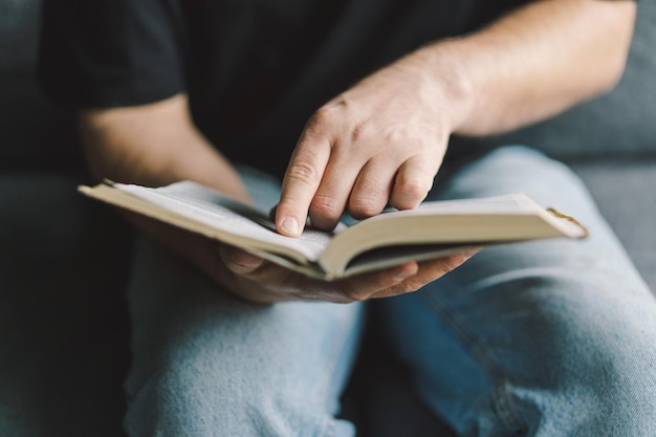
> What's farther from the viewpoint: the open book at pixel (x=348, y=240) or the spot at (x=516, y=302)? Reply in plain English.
Comparing the open book at pixel (x=348, y=240) with the spot at (x=516, y=302), the object at greater depth is the spot at (x=516, y=302).
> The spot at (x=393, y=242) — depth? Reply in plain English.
The camera depth at the spot at (x=393, y=242) is 0.528 m.
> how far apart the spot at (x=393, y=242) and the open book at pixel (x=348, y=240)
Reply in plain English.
Taking depth into account, the spot at (x=393, y=242) and the open book at pixel (x=348, y=240) are 0.026 m apart.
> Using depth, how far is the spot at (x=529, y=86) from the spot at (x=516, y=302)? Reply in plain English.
The spot at (x=529, y=86) and the spot at (x=516, y=302) sit about 0.185 m from each other.
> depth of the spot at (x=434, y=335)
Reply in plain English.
The spot at (x=434, y=335) appears at a camera distance of 0.773 m.
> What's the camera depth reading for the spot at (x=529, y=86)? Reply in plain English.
From where the picture was taken, the spot at (x=529, y=86) is about 0.800 m away.
